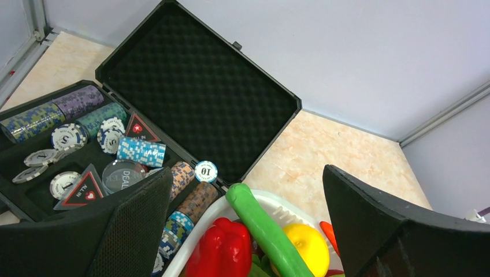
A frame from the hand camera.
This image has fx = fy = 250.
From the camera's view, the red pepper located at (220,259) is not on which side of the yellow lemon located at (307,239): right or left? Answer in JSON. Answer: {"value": "right"}
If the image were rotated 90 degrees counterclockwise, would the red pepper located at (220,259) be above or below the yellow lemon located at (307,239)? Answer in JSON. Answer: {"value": "below"}
